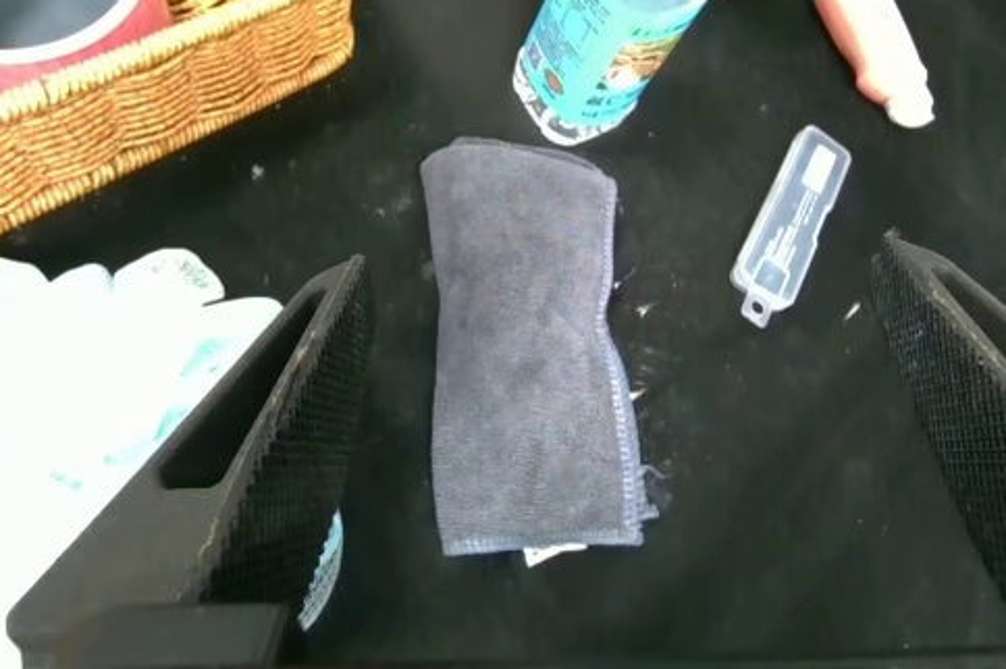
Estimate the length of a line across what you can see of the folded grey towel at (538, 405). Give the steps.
Physical size ~ 17.3 cm
Edge pixels: (522, 146), (547, 547)
Size in pixels = sqrt((547 - 522)**2 + (547 - 146)**2) = 402 px
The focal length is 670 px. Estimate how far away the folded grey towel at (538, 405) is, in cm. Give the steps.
Distance = focal length * physical size / size in pixels = 670 * 17.3 / 402 = 28.8 cm
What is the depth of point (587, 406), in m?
0.289
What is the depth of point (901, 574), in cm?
33.6
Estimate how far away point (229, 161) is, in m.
0.301
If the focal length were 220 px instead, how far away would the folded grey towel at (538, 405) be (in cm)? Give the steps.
Distance = focal length * physical size / size in pixels = 220 * 17.3 / 402 = 9.5 cm
